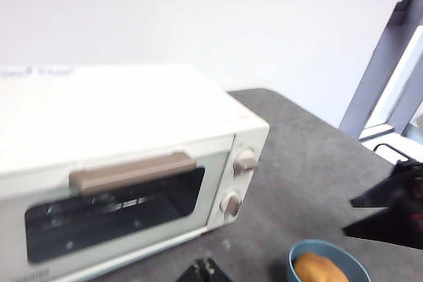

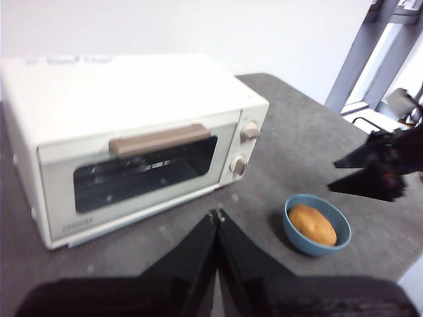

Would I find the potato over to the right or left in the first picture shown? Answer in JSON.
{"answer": "right"}
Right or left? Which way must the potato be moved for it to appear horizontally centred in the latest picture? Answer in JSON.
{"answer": "left"}
